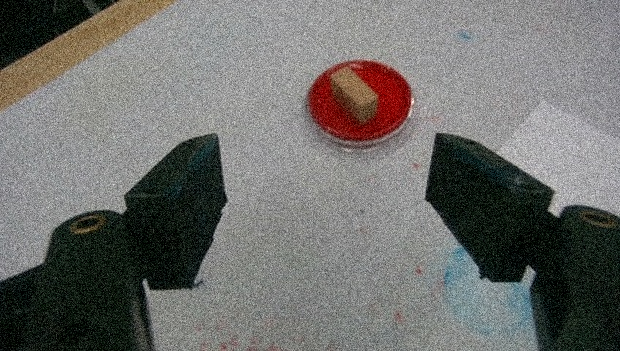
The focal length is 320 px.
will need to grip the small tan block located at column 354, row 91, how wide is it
The span of the small tan block located at column 354, row 91 from edge to edge is 2.2 cm.
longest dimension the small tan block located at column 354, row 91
The physical length of the small tan block located at column 354, row 91 comes to roughly 4.1 cm.
